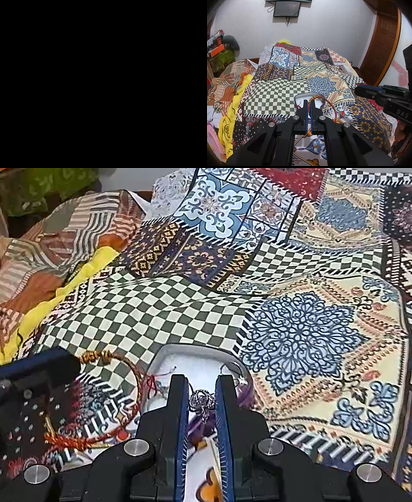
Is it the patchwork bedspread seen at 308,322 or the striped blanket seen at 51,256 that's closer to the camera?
patchwork bedspread
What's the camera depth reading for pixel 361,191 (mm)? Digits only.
609
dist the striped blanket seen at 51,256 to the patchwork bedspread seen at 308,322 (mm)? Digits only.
846
